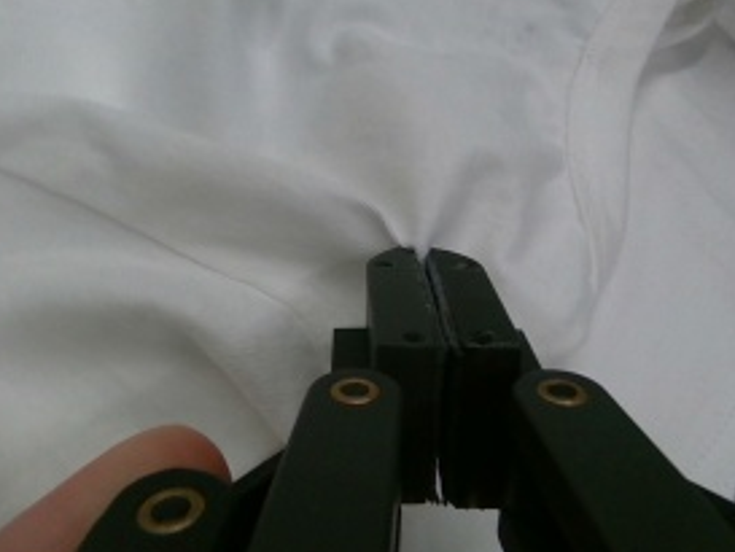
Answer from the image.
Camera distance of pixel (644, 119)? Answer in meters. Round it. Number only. 0.21
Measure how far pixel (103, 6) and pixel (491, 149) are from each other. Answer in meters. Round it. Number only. 0.12
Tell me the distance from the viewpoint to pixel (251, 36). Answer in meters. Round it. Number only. 0.18
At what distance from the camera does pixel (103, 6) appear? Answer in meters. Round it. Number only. 0.17
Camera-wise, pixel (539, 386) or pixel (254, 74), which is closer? pixel (539, 386)
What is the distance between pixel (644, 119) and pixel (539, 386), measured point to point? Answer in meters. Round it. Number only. 0.17
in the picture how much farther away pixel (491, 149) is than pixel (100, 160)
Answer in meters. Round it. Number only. 0.03
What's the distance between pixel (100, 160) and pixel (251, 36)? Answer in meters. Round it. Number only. 0.06
